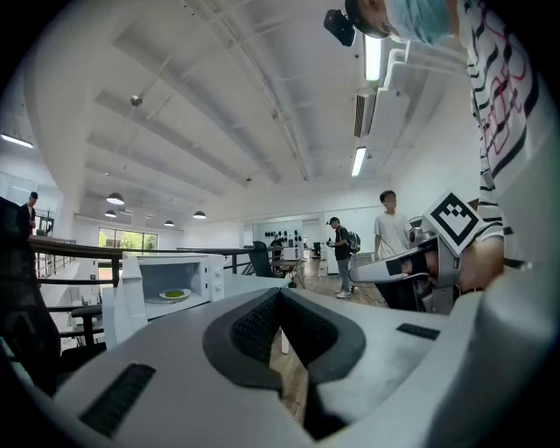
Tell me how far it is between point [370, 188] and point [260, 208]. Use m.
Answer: Roughly 4.27 m.
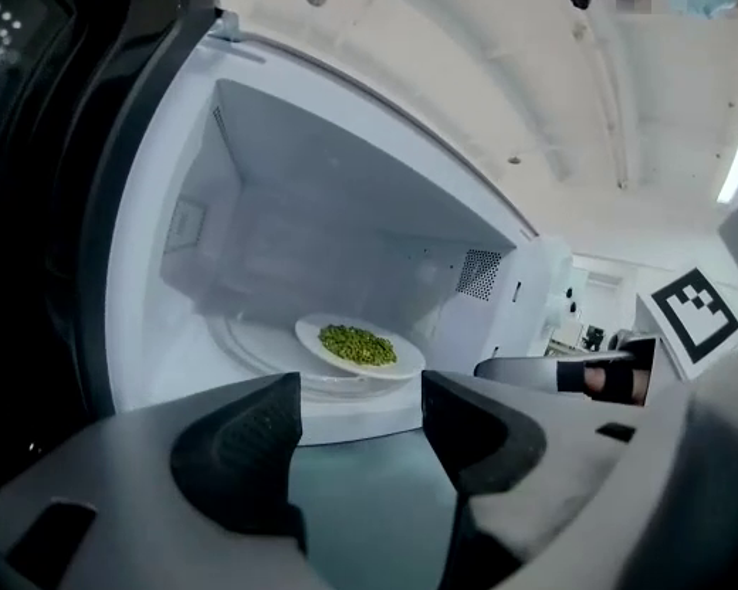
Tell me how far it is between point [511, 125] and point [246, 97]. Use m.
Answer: Roughly 4.02 m.
